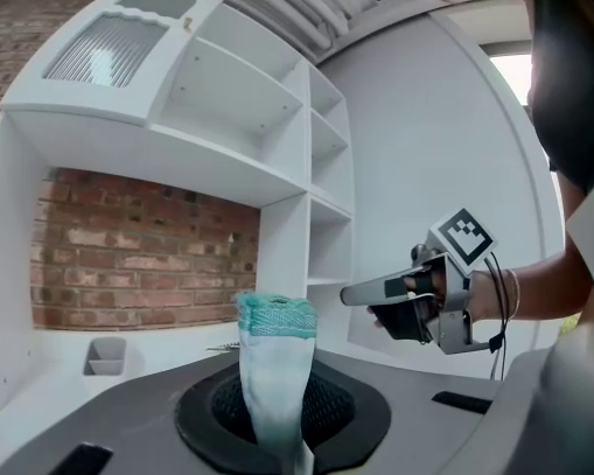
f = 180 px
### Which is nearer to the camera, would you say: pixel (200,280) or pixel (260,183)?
Pixel (260,183)

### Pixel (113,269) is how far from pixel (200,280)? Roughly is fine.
28 centimeters

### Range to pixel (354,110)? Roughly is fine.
97 centimeters

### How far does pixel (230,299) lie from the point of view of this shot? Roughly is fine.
62 centimeters

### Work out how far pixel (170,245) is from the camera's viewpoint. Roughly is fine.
48 centimeters

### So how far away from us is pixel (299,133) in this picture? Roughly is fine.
54 centimeters

